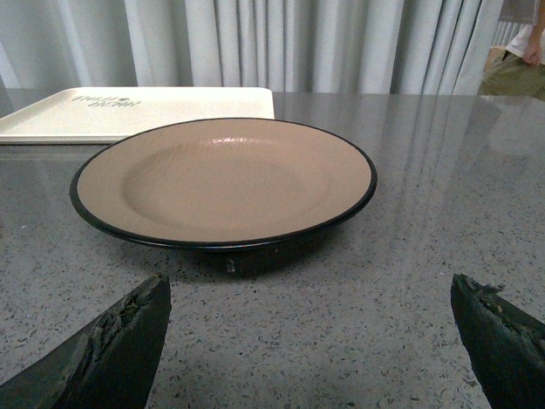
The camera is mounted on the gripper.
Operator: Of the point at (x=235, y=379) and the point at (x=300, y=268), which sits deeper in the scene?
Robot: point at (x=300, y=268)
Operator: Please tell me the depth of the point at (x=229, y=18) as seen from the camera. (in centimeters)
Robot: 63.5
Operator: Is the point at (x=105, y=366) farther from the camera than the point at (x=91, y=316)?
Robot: nope
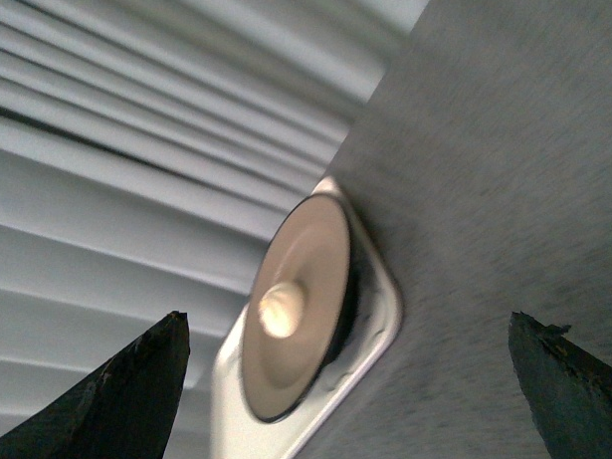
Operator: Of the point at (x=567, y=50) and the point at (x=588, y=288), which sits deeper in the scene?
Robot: point at (x=567, y=50)
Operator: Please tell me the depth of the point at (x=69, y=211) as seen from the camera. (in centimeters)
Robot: 52.8
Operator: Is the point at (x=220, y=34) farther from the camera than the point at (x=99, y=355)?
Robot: nope
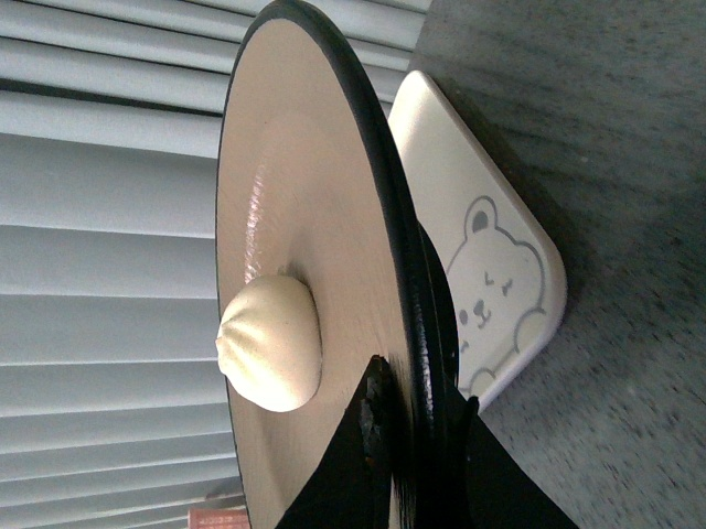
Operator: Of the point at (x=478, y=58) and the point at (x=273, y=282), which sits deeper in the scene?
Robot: point at (x=478, y=58)
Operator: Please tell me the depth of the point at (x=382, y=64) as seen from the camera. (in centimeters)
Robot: 39.9
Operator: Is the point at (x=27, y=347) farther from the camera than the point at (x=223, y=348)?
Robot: yep
